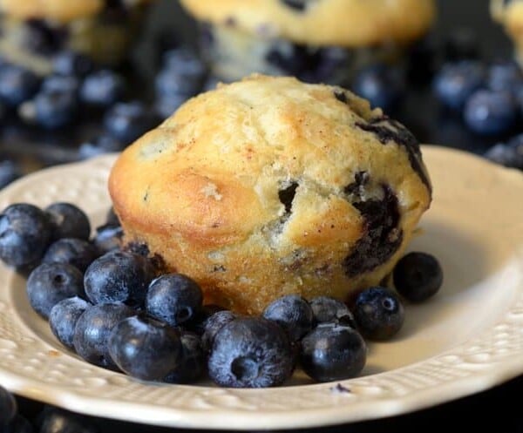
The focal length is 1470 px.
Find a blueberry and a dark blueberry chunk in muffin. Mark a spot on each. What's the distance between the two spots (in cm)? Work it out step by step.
Blueberry: pixel (250, 355), depth ~ 27.8 cm
Dark blueberry chunk in muffin: pixel (376, 233), depth ~ 31.0 cm
Difference across the image ~ 3.5 cm
Depth difference = 31.0 - 27.8 = 3.2 cm
Total distance = sqrt(difference across the image**2 + depth difference**2) = sqrt(3.5**2 + 3.2**2) = 4.7 cm
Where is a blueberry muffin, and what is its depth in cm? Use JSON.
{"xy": [274, 192], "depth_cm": 30.4}
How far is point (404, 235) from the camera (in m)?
0.319
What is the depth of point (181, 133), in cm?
32.1
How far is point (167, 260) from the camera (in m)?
0.315
